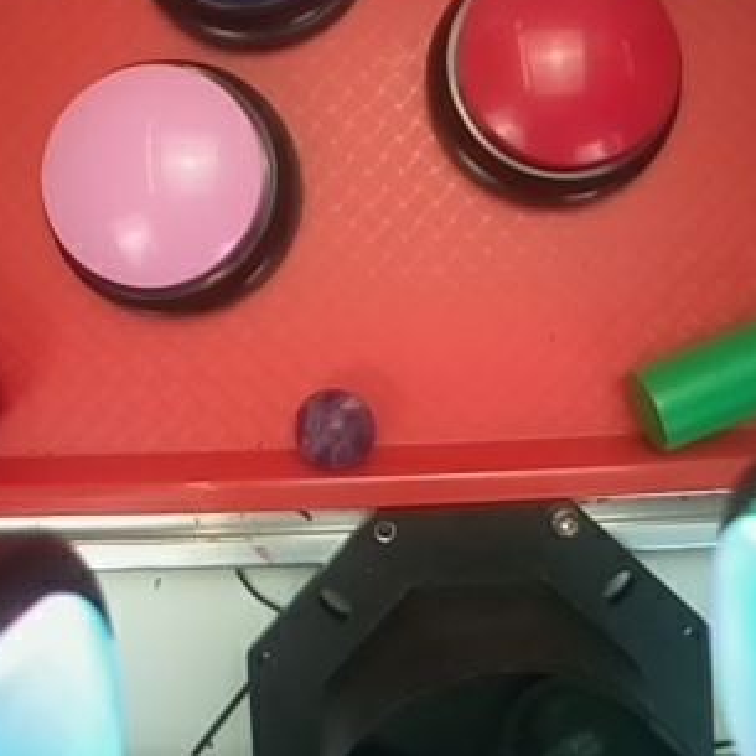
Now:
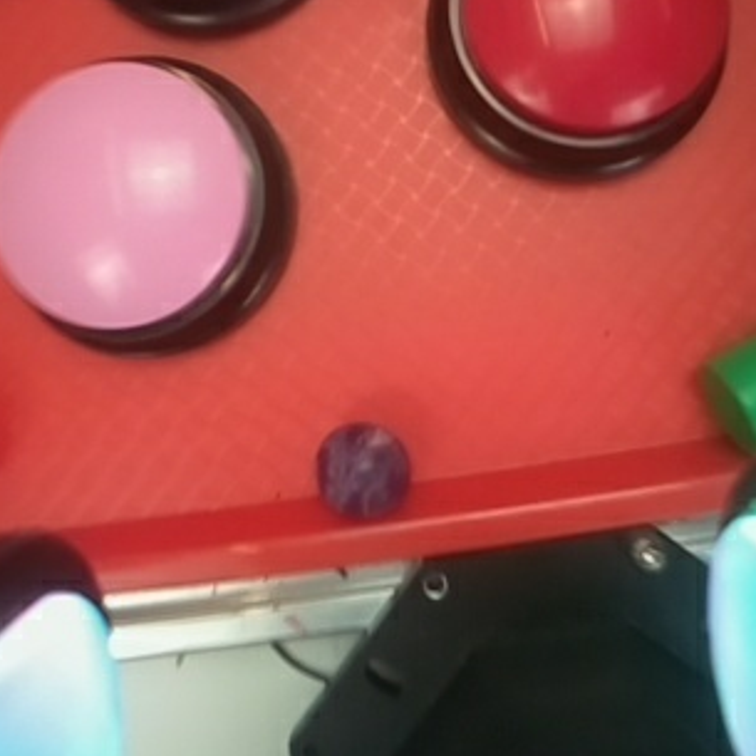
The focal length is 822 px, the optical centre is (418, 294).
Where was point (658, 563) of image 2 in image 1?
[571, 530]
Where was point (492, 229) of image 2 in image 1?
[464, 238]
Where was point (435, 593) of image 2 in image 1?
[384, 538]
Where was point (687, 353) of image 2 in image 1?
[619, 360]
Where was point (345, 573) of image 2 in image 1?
[310, 516]
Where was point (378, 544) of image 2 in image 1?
[340, 493]
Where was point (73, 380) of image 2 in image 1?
[93, 329]
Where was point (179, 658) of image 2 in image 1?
[158, 580]
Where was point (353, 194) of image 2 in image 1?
[350, 196]
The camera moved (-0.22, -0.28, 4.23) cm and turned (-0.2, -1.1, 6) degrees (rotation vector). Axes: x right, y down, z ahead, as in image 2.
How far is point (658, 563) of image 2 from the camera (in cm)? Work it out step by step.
Same point in image 1: (571, 530)
Lens distortion: small
Corrected for the turn = (571, 530) rotated by (0.2, 1.1, -6) degrees = (611, 510)
Disparity in y = 510 - 563 = -53 px
Pixels from centre = 510 - 294 = 216 px
Depth = (focal length * move down - pixels from centre * move ahead) / disparity = (822 * (-0.28) - 216 * 4.23) / (-53) = (-230.16 - 913.68) / (-53) = -1143.84 / (-53) = 21.6 cm
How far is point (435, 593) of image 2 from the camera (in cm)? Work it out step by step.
Same point in image 1: (384, 538)
Lens distortion: small
Corrected for the turn = (384, 538) rotated by (0.2, 1.1, -6) degrees = (425, 536)
Disparity in y = 536 - 593 = -57 px
Pixels from centre = 536 - 294 = 242 px
Depth = (focal length * move down - pixels from centre * move ahead) / disparity = (822 * (-0.28) - 242 * 4.23) / (-57) = (-230.16 - 1023.66) / (-57) = -1253.82 / (-57) = 22.0 cm
